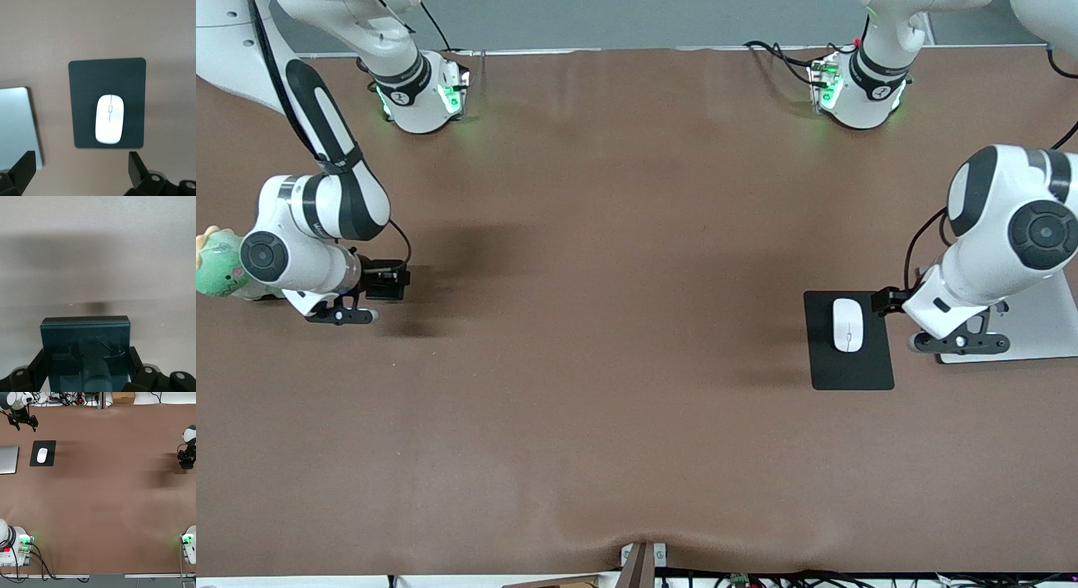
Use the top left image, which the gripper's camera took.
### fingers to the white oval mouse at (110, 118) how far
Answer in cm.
18.0

